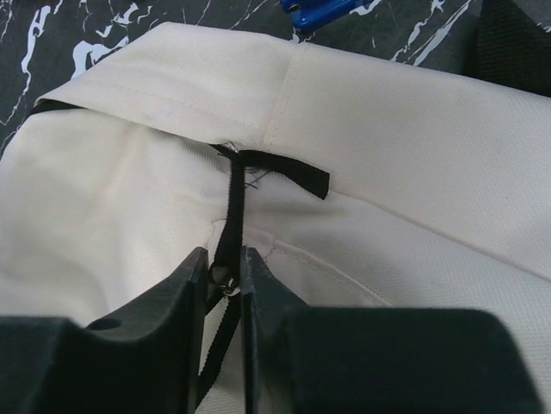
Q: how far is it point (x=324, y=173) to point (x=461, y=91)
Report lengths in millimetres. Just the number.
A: 60
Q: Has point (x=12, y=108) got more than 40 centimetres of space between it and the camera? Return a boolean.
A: False
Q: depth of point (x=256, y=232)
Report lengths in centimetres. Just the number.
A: 16.5
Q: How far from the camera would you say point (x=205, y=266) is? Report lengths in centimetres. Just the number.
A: 12.4
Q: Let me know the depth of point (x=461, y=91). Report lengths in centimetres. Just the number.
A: 14.8
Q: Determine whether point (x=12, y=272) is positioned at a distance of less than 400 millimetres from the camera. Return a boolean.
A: True
